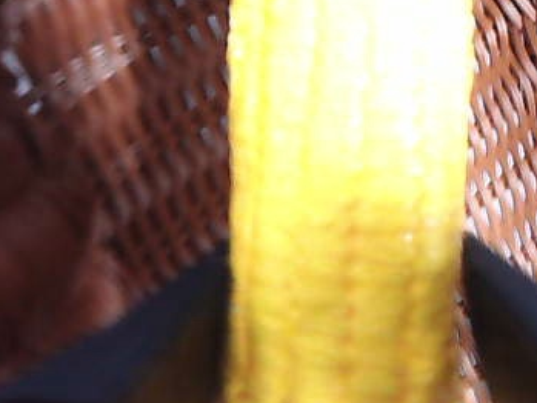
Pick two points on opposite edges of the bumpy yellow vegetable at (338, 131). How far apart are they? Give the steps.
Actual span ~ 4.3 cm
Endpoints: (229, 127), (468, 136)
Span in pixels = sqrt((468 - 229)**2 + (136 - 127)**2) = 239 px
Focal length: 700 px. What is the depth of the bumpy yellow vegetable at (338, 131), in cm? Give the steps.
Distance = focal length * actual span / span in pixels = 700 * 4.3 / 239 = 12.6 cm
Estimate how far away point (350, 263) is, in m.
0.122
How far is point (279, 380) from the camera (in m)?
0.123
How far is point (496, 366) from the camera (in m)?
0.121
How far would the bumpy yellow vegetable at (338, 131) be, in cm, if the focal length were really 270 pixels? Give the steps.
Distance = focal length * actual span / span in pixels = 270 * 4.3 / 239 = 4.9 cm
